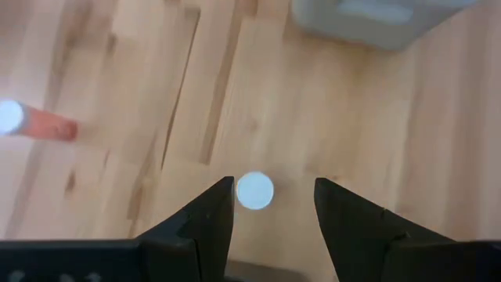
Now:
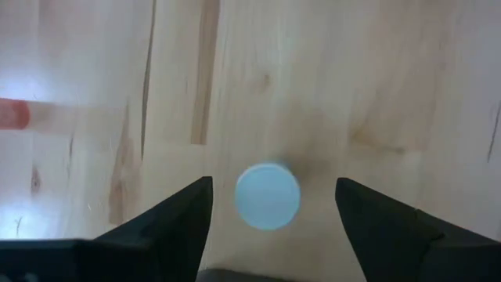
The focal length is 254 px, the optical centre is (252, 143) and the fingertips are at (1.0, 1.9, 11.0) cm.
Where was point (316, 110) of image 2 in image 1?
[285, 147]
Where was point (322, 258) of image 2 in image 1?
[287, 247]
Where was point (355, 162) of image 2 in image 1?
[308, 182]
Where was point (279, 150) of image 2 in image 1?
[260, 171]
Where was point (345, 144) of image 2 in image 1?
[302, 170]
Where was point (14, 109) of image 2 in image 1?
[67, 125]
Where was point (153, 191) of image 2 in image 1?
[166, 196]
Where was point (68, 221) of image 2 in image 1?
[93, 217]
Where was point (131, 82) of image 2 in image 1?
[161, 116]
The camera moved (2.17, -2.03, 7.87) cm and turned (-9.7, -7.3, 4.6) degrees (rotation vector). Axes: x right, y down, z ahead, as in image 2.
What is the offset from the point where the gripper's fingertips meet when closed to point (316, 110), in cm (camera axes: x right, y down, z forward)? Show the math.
Match in image 1: (285, 147)
Lens distortion: small
Corrected for the turn = (285, 147) rotated by (9.7, 7.3, -4.6) degrees = (318, 99)
Parallax in y = 99 - 110 = -11 px
Pixels from centre = 99 - 143 = -44 px
Depth = (focal length · move down - pixels from centre · move ahead) / parallax = (254 · (-2.03) - (-44) · 7.87) / (-11) = (-515.62 - (-346.28)) / (-11) = -169.34 / (-11) = 15.4 cm
Right of the camera = (x - centre x) · depth / focal length = (316 - 252) · 15.4 / 254 = 3.9 cm
Down from the camera = (y - centre y) · depth / focal length = (110 - 143) · 15.4 / 254 = -2.0 cm
From the fingertips = (right, down, depth) - fingertips = (3.9, -2.0, 15.4) - (1.0, 1.9, 11.0) = (2.9, -3.9, 4.4) cm
Between the fingers? no
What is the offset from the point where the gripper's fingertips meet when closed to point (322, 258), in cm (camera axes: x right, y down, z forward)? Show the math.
Match in image 1: (287, 247)
Lens distortion: small
Corrected for the turn = (287, 247) rotated by (9.7, 7.3, -4.6) degrees = (324, 197)
Parallax in y = 197 - 258 = -61 px
Pixels from centre = 197 - 143 = 54 px
Depth = (focal length · move down - pixels from centre · move ahead) / parallax = (254 · (-2.03) - 54 · 7.87) / (-61) = (-515.62 - 424.98) / (-61) = -940.6 / (-61) = 15.4 cm
Right of the camera = (x - centre x) · depth / focal length = (322 - 252) · 15.4 / 254 = 4.2 cm
Down from the camera = (y - centre y) · depth / focal length = (258 - 143) · 15.4 / 254 = 7.0 cm
From the fingertips = (right, down, depth) - fingertips = (4.2, 7.0, 15.4) - (1.0, 1.9, 11.0) = (3.2, 5.1, 4.4) cm
Between the fingers? no
